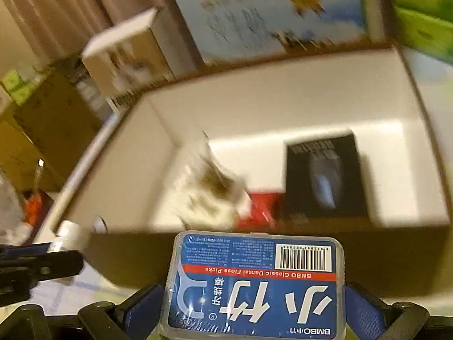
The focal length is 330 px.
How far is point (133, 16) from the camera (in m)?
1.285
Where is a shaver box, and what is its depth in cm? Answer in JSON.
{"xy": [324, 175], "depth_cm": 31.5}
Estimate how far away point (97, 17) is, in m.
1.240
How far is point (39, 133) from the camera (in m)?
1.002
